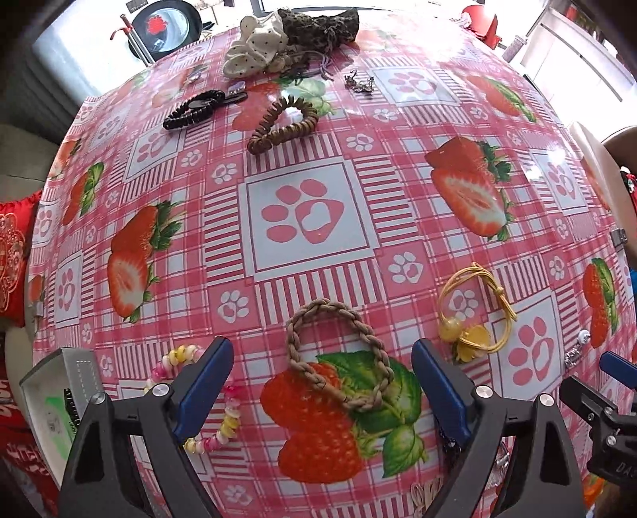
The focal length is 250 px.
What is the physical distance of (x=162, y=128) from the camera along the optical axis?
7.20 inches

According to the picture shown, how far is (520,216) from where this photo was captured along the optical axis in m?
0.13

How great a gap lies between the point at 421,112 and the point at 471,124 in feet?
0.16

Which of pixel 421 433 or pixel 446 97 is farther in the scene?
pixel 446 97

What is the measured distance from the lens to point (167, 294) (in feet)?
0.45

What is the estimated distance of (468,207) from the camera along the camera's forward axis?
5.45 inches

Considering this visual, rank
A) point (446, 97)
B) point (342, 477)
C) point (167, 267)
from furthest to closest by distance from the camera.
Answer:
point (446, 97)
point (167, 267)
point (342, 477)

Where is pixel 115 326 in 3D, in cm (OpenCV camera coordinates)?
(-15.7, 4.1, 13.5)

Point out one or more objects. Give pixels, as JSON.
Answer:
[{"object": "braided tan bracelet", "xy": [339, 355]}]

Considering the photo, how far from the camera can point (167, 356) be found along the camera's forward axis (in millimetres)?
121

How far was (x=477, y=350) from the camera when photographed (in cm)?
11.0

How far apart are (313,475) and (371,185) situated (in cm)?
17.9

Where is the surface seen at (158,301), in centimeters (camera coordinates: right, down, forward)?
(-10.8, 1.9, 13.7)

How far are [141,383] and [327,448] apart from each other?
130mm

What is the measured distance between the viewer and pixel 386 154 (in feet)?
0.50

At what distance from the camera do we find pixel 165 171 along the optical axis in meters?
0.16

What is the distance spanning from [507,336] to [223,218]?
0.621 feet
